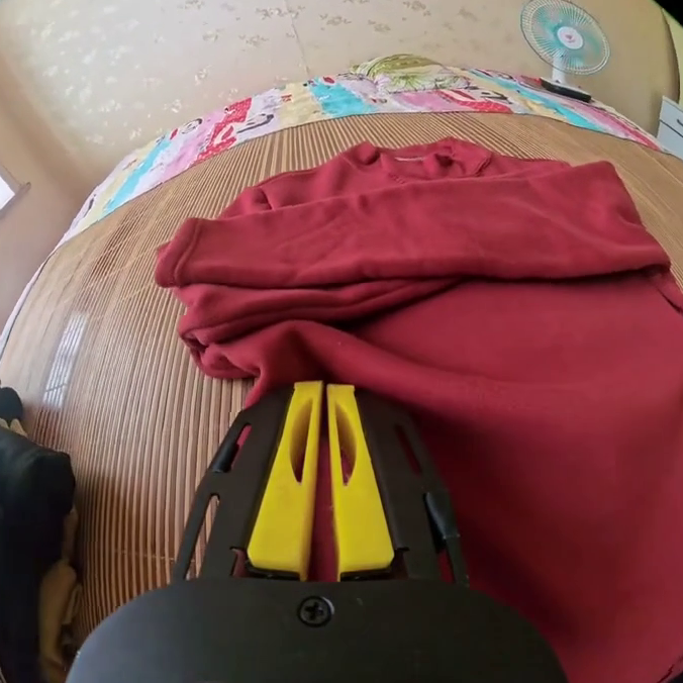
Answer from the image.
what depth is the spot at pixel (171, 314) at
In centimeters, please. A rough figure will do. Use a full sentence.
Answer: Along the camera's viewing axis, the spot at pixel (171, 314) is 32 centimeters out.
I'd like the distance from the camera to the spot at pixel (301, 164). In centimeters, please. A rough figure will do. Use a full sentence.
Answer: The spot at pixel (301, 164) has a depth from the camera of 51 centimeters.
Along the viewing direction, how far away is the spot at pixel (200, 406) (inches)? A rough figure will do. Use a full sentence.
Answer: The depth of the spot at pixel (200, 406) is 10 inches.
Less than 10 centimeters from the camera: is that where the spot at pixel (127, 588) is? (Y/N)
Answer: N
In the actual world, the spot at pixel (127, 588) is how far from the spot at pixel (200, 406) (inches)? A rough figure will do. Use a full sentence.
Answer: The Euclidean distance from the spot at pixel (127, 588) to the spot at pixel (200, 406) measures 8 inches.
